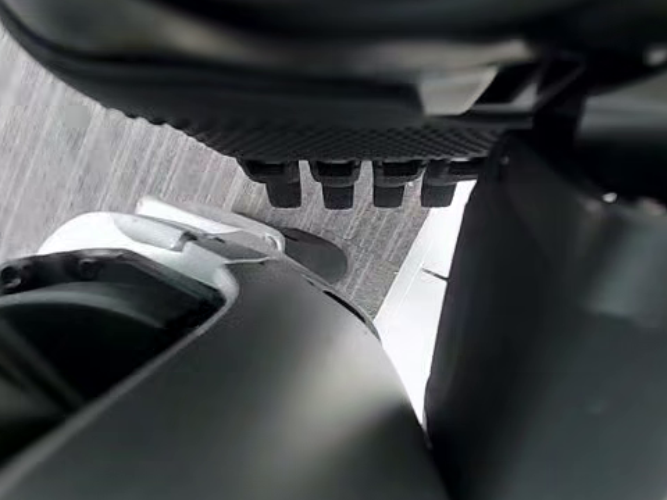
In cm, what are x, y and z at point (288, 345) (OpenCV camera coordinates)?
(-0.9, 1.9, 8.1)

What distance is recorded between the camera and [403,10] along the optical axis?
46 mm

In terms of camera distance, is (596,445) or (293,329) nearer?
(596,445)

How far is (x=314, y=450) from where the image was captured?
0.062 m

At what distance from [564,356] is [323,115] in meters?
0.048

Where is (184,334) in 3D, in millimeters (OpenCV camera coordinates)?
(-29, 16, 80)

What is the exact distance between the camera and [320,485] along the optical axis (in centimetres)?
5.8

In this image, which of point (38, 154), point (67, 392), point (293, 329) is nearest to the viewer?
point (67, 392)

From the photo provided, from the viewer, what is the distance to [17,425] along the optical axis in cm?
5.9

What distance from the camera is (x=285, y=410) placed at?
0.066 meters

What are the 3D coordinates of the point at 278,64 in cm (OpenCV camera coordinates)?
(-0.7, -2.3, 5.5)

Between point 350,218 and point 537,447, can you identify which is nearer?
point 537,447

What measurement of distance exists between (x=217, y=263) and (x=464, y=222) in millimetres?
87

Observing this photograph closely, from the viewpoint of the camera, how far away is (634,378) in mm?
46

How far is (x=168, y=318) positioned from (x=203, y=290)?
1.6cm

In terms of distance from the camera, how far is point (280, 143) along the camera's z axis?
0.262 feet

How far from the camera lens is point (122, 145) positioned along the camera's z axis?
2.013ft

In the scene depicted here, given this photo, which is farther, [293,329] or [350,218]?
[350,218]

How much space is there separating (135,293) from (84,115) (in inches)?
24.42

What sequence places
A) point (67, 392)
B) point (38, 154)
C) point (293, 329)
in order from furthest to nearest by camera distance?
point (38, 154), point (293, 329), point (67, 392)

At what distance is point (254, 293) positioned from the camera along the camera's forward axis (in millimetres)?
99
